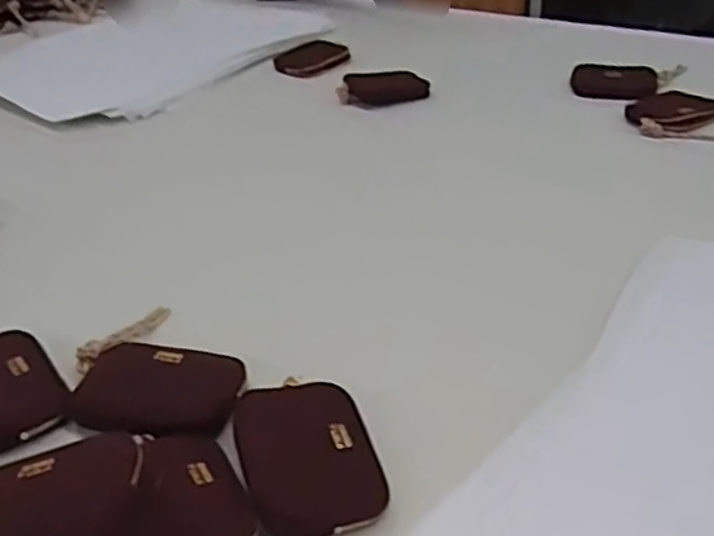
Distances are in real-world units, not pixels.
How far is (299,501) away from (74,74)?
3.391 feet

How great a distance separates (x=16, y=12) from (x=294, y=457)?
120.3 cm

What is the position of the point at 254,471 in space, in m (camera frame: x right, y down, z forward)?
(-0.062, 0.124, 0.473)

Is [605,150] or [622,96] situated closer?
[605,150]

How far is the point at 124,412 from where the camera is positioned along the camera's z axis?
0.55 metres

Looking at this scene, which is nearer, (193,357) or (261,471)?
(261,471)

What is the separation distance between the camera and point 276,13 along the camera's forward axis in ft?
4.91

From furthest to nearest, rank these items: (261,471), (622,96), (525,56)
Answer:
(525,56) > (622,96) > (261,471)

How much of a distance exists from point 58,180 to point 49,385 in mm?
410

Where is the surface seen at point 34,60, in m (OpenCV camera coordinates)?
(-0.522, -0.336, 1.270)

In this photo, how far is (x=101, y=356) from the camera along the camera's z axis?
57.6 centimetres

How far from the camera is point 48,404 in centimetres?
54.6

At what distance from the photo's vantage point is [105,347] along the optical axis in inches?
23.17

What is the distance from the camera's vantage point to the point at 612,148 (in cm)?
92.0

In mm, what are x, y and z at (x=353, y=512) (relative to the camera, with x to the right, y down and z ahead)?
(-2, 146, 462)

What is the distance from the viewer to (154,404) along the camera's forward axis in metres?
0.55

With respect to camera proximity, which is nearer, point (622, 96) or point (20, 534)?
point (20, 534)

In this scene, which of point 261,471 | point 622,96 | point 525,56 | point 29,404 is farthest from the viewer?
point 525,56

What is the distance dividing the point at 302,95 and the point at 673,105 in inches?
18.89

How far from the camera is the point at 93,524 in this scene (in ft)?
1.39

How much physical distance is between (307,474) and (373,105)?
0.67 meters

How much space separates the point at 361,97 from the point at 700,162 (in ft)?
1.42

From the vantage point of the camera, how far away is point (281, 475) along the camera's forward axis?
1.534ft
